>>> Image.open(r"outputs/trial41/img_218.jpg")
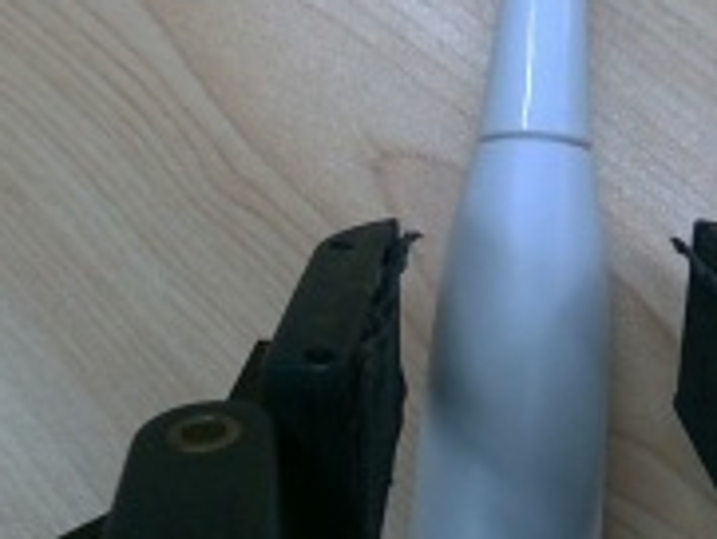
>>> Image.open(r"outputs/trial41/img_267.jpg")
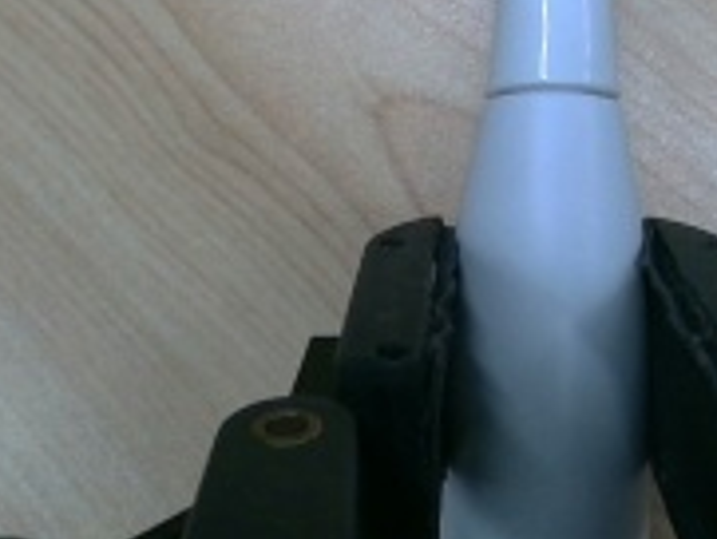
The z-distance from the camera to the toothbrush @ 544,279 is 8.2 centimeters.
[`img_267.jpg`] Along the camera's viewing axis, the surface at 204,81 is 12.3 centimeters out.
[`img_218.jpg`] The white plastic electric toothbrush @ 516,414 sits 8.7 centimeters from the camera.
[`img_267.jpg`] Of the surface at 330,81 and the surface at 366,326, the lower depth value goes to the surface at 366,326.
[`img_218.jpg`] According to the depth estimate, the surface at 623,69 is 12.5 centimeters from the camera.
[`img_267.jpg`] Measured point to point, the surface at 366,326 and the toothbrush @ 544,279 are 1.9 centimeters apart.
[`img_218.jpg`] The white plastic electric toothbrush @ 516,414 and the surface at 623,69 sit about 6.4 centimeters from each other.
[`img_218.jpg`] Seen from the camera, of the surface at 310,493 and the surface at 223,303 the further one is the surface at 223,303.
